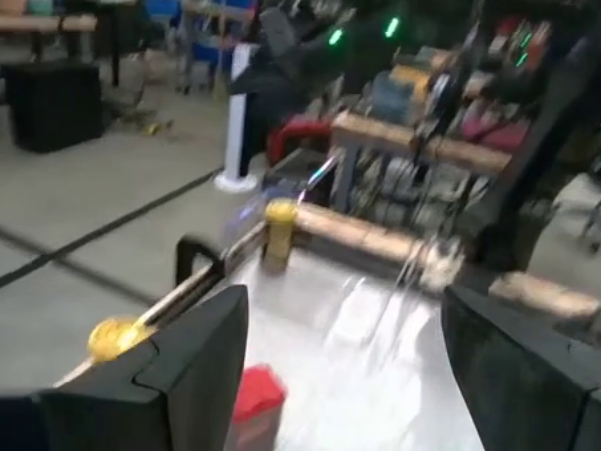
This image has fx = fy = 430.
Question: For this image, is the camera closer to the surface at x=65, y=198 or not, when compared with the surface at x=516, y=434?
A: No
B: Yes
Answer: A: No

Question: Camera distance of the surface at x=166, y=52?
A: 209 inches
B: 97 inches
C: 45 inches
Answer: A: 209 inches

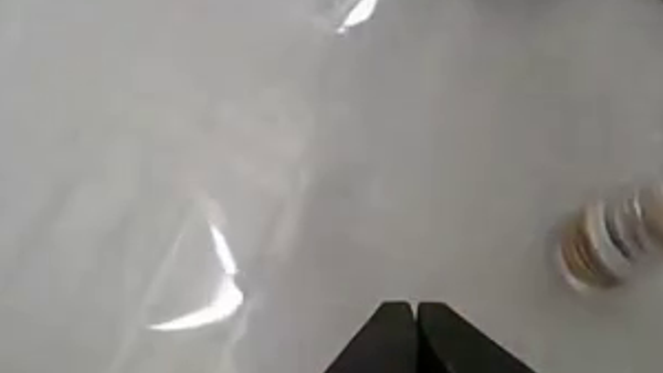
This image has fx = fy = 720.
Question: For this image, is the camera closer to the surface at x=264, y=243 or not, when compared with the surface at x=421, y=135?
A: Yes
B: No
Answer: A: Yes

Question: Camera distance of the surface at x=266, y=67?
A: 12 inches
B: 19 inches
C: 8 inches
D: 5 inches
Answer: A: 12 inches

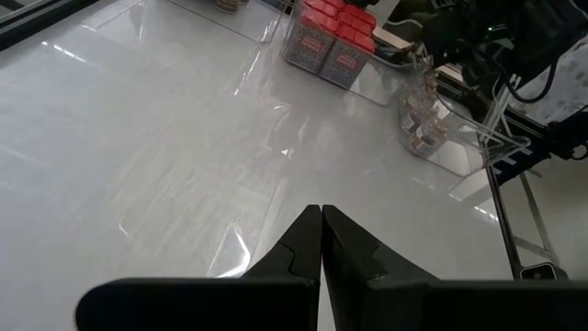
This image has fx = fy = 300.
Question: For this image, is the camera closer to the surface at x=218, y=158 or not, when compared with the surface at x=173, y=45?
A: No
B: Yes
Answer: B: Yes

Question: Camera distance of the surface at x=110, y=44?
A: 8 inches
B: 16 inches
Answer: B: 16 inches

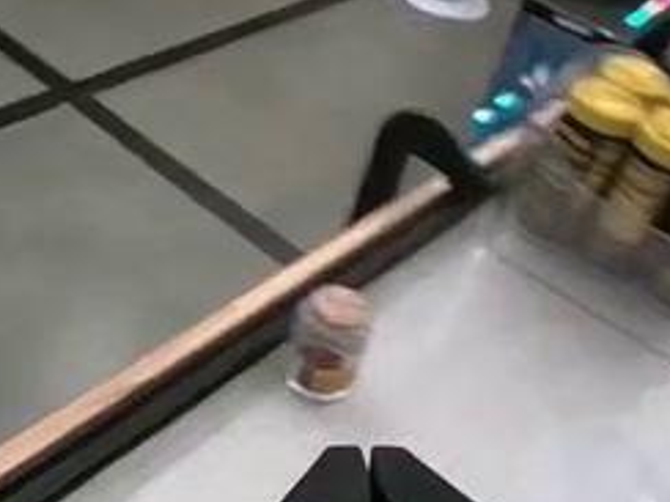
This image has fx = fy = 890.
Question: For this image, is the camera closer to the surface at x=347, y=495 or not, when compared with the surface at x=199, y=198?
A: No
B: Yes
Answer: B: Yes

Question: Camera distance of the surface at x=638, y=124?
A: 81 inches
B: 23 inches
C: 43 inches
Answer: B: 23 inches

